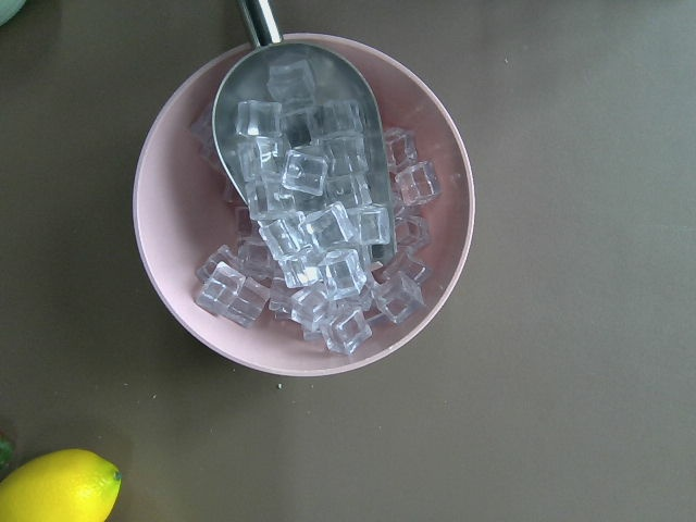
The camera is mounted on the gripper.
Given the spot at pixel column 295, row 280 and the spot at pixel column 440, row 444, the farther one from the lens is the spot at pixel column 440, row 444.
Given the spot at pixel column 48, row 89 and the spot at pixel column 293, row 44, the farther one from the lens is the spot at pixel column 48, row 89.
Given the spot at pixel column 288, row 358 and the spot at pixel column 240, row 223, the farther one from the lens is the spot at pixel column 240, row 223.
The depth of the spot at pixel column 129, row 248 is 39 cm.
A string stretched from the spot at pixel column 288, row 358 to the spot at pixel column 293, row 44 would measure 18 cm.
